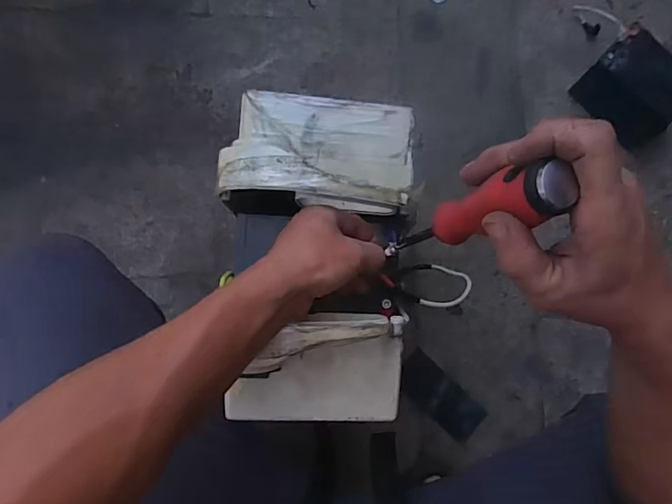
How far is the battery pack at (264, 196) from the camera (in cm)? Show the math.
Edges: (316, 96), (316, 421)
Real size ≈ 27.2 cm
Apparent size = 421 − 96 = 325 px
Focal length ≈ 490 px
Depth = focal length × real size ÷ apparent size = 490 × 27.2 ÷ 325 = 41.0 cm
